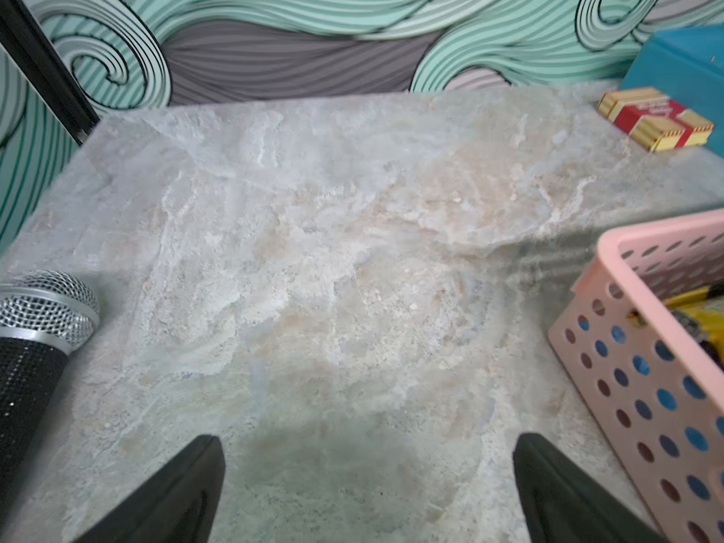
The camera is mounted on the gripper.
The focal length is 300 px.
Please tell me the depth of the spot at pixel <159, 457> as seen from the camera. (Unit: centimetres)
I'd say 16.6 centimetres.
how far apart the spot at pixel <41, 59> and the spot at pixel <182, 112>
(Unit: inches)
Around 5.9 inches, point to point.
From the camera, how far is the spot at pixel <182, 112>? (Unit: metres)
Depth: 0.387 metres.
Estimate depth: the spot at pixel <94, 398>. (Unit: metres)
Estimated at 0.184 metres.
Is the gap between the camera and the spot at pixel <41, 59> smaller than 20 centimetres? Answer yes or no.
No.
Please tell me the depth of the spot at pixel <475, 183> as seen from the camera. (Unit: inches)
The spot at pixel <475, 183> sits about 11.9 inches away.
